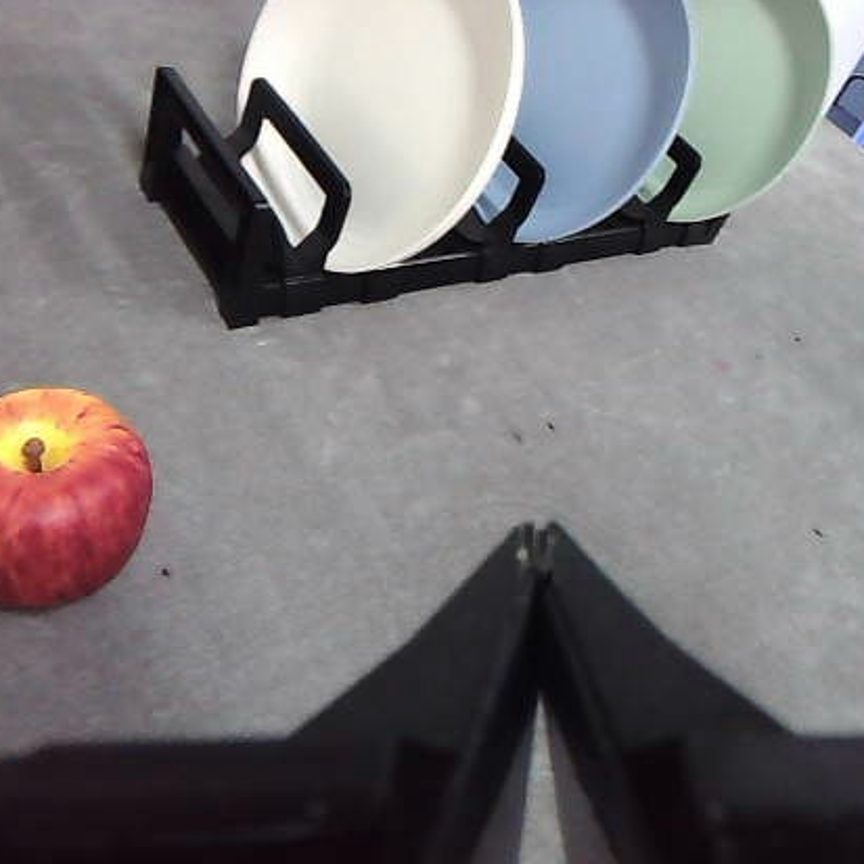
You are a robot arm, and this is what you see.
If each half of the frame held a separate inventory, which half's inventory, right or left, would be missing the apple?
a: right
b: left
Answer: a
Which gripper side, left or right, should face away from the apple for a sideways push, as the camera sees it?
a: left
b: right
Answer: b
